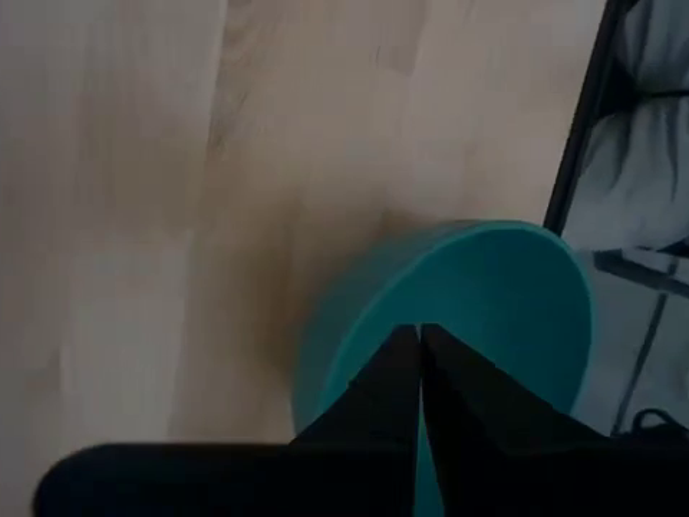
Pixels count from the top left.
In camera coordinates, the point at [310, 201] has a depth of 20.5cm.
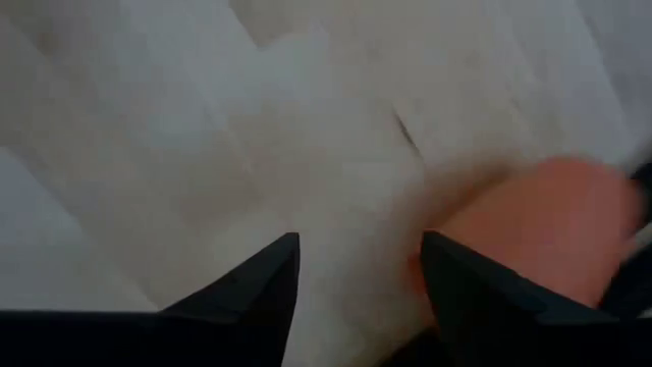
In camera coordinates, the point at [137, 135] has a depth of 17.8cm.
